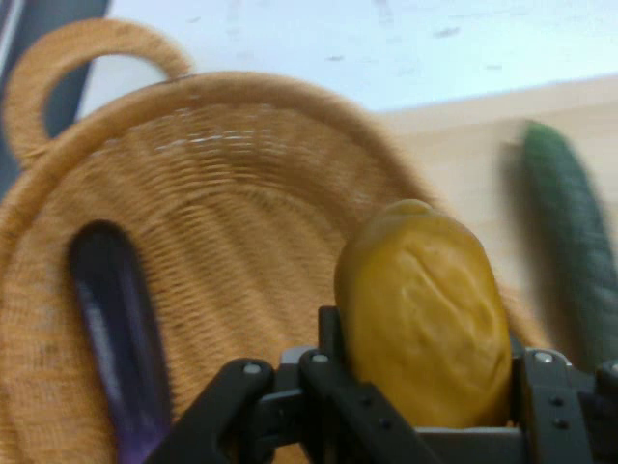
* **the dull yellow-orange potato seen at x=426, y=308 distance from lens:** 14.0 cm.
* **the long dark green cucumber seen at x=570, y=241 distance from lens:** 35.9 cm.
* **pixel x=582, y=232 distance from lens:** 35.7 cm.
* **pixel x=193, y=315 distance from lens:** 37.0 cm.
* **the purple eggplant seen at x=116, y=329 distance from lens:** 33.2 cm.
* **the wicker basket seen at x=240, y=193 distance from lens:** 39.0 cm.
